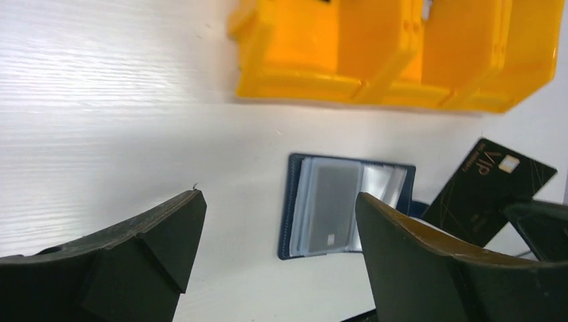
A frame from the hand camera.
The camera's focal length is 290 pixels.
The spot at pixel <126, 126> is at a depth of 205 mm.
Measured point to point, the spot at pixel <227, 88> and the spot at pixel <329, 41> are 109 mm apart.
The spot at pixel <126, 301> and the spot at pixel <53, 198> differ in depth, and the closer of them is the spot at pixel <126, 301>.
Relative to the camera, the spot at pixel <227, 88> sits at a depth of 235 mm.
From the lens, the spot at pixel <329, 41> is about 271 mm away.
